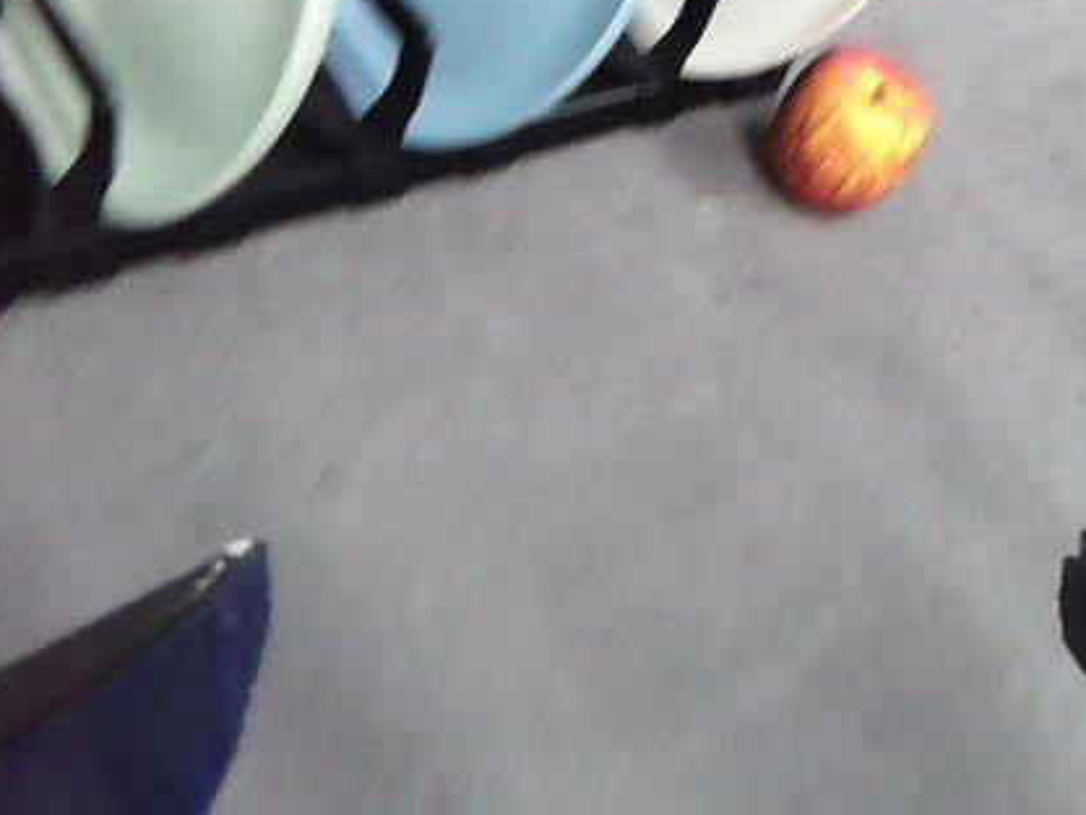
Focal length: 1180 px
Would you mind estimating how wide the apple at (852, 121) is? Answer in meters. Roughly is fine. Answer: 0.06
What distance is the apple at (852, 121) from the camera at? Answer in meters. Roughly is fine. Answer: 0.53
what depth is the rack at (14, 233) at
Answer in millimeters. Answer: 393
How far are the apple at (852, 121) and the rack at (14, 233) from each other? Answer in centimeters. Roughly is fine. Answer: 34
